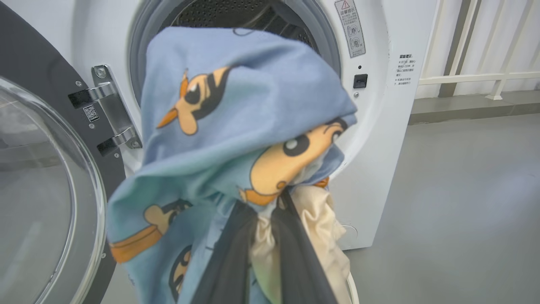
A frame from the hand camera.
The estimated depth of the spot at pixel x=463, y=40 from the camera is 41.9in.
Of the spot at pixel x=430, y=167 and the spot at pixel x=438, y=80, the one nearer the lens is the spot at pixel x=430, y=167.
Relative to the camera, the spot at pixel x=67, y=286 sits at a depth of 7.5in.
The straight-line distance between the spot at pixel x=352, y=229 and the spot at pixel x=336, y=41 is 15.9in.
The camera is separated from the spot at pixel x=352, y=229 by 18.8in.
